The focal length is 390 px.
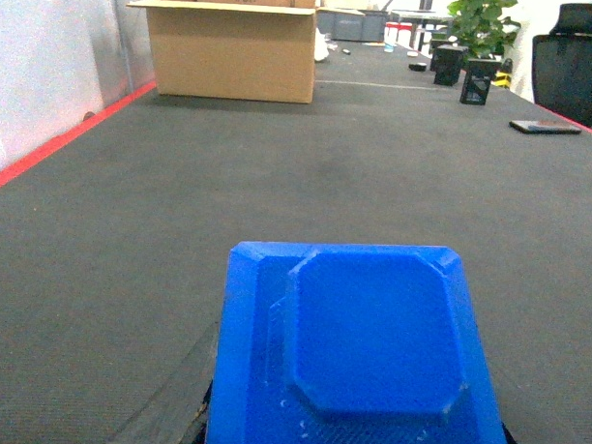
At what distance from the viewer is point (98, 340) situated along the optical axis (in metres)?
0.361

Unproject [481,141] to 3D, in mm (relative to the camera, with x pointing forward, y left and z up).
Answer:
(935, -445, 193)

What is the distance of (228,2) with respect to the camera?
1047 millimetres

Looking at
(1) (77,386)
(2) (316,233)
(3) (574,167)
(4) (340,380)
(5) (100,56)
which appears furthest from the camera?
(5) (100,56)

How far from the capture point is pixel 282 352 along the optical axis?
62 millimetres

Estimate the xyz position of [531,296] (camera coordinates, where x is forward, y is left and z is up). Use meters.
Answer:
(0.440, -0.269, -0.085)

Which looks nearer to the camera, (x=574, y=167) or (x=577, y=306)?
(x=577, y=306)

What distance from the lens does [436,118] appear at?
109.6cm

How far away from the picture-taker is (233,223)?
553 millimetres

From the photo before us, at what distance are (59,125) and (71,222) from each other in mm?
417

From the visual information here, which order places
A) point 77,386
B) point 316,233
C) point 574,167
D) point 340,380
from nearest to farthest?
point 340,380 < point 77,386 < point 316,233 < point 574,167

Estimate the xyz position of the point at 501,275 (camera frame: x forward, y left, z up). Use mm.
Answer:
(474, -252, -66)

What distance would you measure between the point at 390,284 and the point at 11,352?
0.400 meters

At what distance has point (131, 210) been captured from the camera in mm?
575

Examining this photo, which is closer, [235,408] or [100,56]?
[235,408]

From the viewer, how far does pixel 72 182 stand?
65.0cm

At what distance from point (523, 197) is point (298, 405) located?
0.735 m

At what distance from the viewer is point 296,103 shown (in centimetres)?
114.4

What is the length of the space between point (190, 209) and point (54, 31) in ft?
1.845

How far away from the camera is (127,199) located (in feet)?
1.978

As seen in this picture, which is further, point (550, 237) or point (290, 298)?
point (550, 237)

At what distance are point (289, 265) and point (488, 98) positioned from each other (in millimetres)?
1515

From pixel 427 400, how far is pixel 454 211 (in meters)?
0.606
